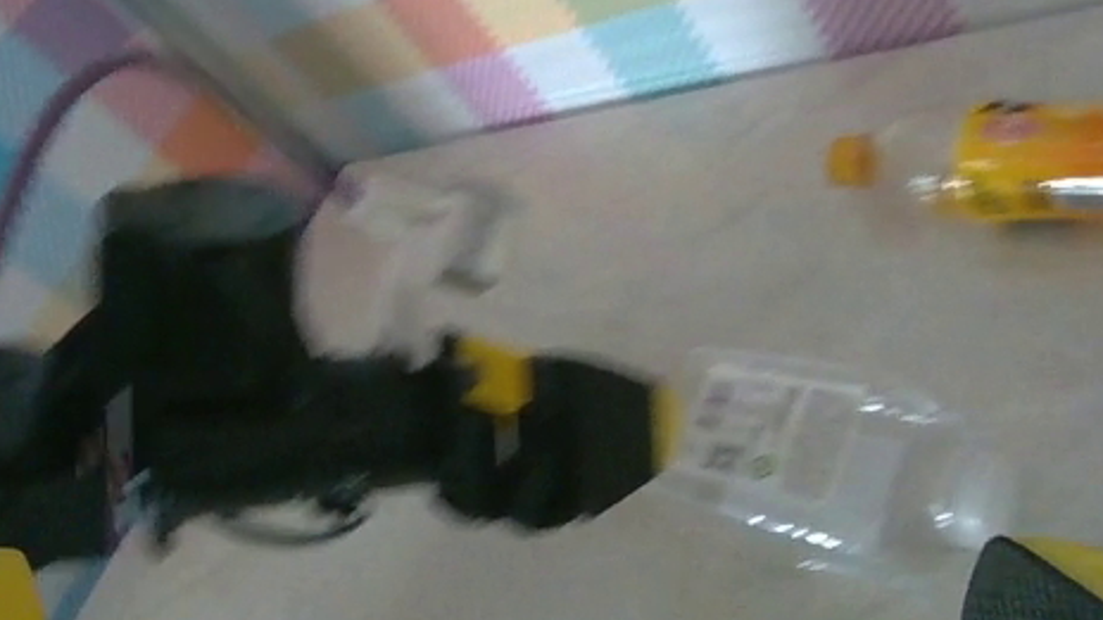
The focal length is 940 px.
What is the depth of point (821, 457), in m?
0.410
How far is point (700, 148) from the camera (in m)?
0.679
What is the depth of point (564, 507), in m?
0.338
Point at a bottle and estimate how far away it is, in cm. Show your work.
Pixel: (1013, 160)
Opposite edges: (1019, 103), (1019, 219)
Size in pixels = 219 - 103 = 116 px
Physical size ≈ 5.6 cm
Depth = focal length × physical size / size in pixels = 940 × 5.6 / 116 = 45.4 cm
